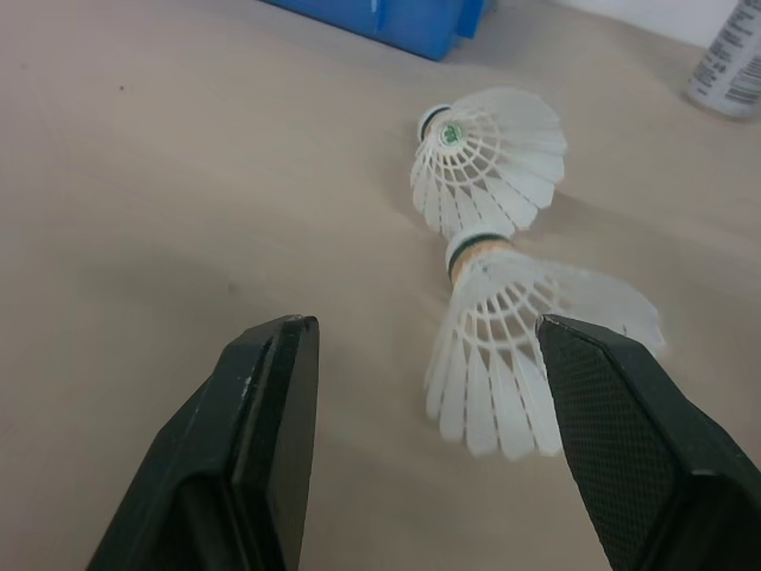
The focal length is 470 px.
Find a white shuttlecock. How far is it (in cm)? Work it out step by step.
Pixel: (488, 167)
Opposite edges: (414, 165), (563, 159)
Size in pixels = √((563 − 414)² + (165 − 159)²) = 149 px
Physical size ≈ 6.8 cm
Depth = focal length × physical size ÷ size in pixels = 470 × 6.8 ÷ 149 = 21.4 cm
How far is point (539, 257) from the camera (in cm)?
20.6
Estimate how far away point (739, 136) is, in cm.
35.1
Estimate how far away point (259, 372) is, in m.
0.07
